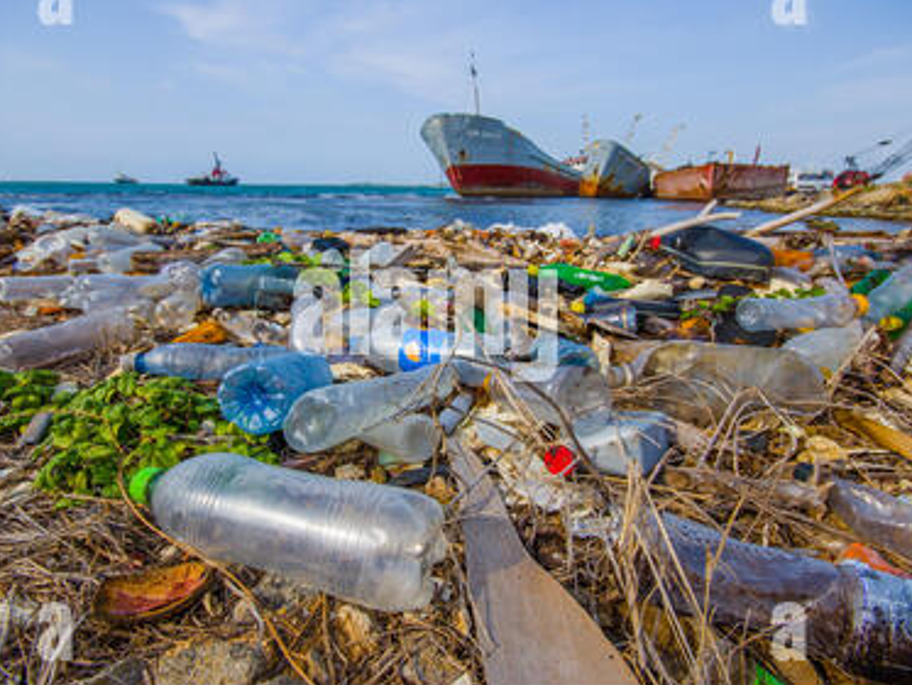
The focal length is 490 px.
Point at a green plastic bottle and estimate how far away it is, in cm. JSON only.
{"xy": [580, 277], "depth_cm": 107.9}
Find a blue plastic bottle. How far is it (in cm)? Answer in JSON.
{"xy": [270, 390], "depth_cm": 58.1}
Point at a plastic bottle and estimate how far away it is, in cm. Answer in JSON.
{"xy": [301, 527], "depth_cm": 43.2}
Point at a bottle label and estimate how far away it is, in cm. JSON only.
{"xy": [898, 622], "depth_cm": 35.3}
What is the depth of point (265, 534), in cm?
43.2
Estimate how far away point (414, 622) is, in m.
0.385
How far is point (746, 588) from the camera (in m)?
0.386
